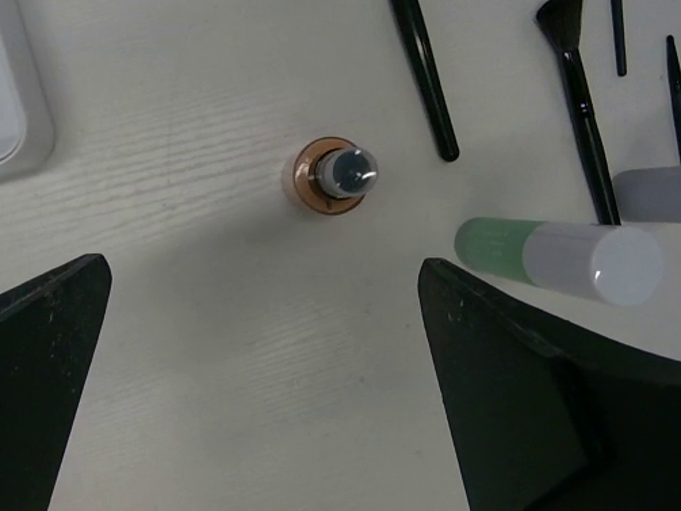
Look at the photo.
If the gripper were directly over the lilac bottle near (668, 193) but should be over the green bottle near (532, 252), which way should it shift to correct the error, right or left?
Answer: Left
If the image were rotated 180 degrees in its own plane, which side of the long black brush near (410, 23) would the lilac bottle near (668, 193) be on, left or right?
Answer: Left
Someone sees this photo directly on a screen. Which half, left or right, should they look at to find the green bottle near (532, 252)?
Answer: Right
